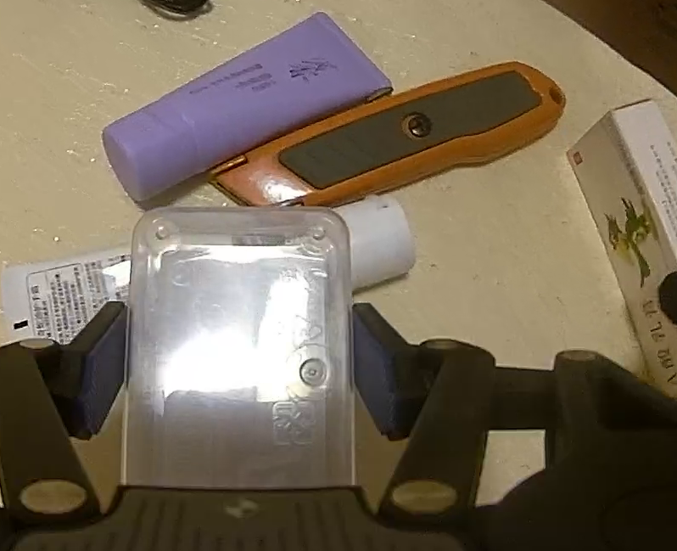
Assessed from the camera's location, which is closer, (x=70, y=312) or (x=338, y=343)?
(x=338, y=343)

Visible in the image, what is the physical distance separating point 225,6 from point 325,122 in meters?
0.075

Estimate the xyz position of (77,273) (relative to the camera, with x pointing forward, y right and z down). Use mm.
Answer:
(200, -87, 1)

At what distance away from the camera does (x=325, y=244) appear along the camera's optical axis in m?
0.147

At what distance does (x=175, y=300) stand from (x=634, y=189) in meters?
0.175

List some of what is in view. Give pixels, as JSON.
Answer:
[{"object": "clear case", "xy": [240, 345]}]

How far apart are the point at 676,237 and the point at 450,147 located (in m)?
0.094

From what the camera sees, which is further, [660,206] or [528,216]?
[528,216]

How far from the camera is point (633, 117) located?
0.223 metres

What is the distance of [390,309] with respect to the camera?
0.225m

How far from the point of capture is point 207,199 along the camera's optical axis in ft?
0.725

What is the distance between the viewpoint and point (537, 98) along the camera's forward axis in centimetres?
24.0

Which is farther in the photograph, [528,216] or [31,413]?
[528,216]

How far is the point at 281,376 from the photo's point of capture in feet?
0.457

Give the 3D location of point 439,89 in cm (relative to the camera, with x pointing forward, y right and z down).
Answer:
(23.3, 4.0, -6.9)

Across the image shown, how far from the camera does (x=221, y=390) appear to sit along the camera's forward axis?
137mm

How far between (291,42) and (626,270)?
163 mm

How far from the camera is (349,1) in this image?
257 mm
